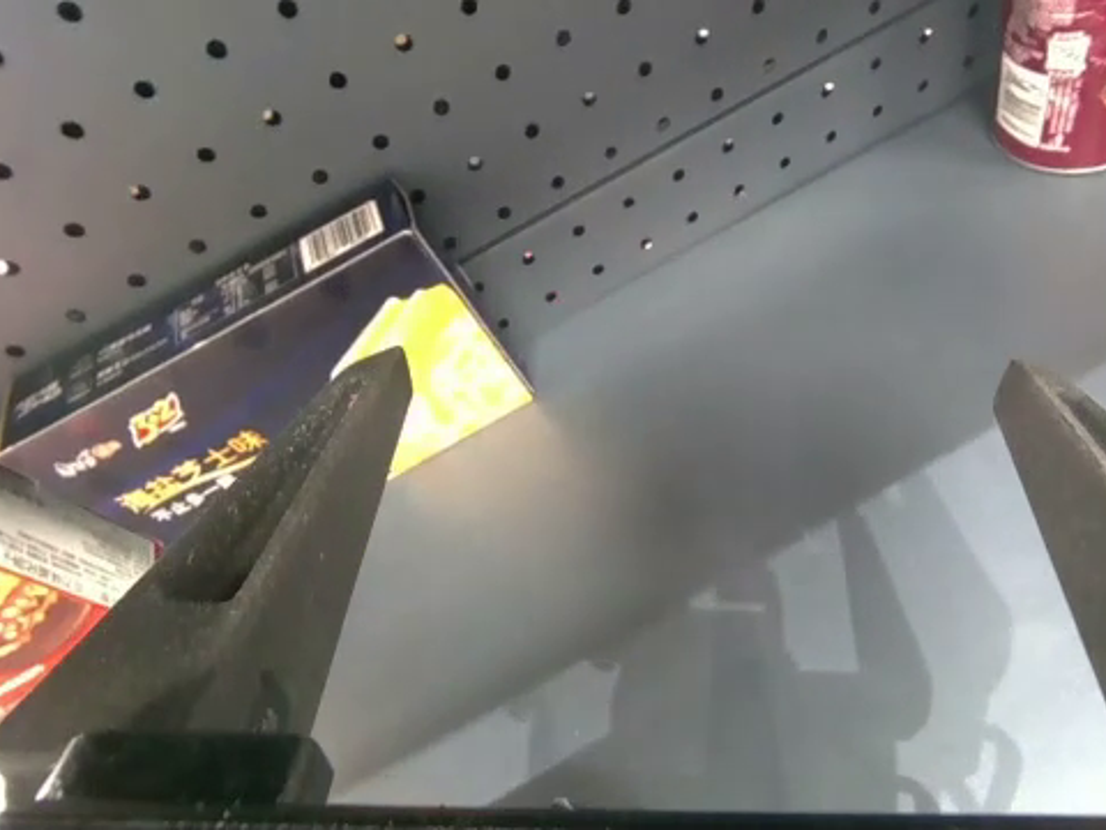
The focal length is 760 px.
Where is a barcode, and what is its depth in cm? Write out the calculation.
Location: (353, 229)
Endpoints: (302, 257), (379, 214)
Size in pixels = sqrt((379 - 302)^2 + (257 - 214)^2) = 88 px
Actual size ≈ 3.0 cm
Distance = focal length * actual size / size in pixels = 760 * 3.0 / 88 = 25.9 cm
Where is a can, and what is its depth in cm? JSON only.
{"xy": [1095, 54], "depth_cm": 28.2}
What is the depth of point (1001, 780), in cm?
21.4
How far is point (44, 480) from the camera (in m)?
0.261
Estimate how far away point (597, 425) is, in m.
0.323
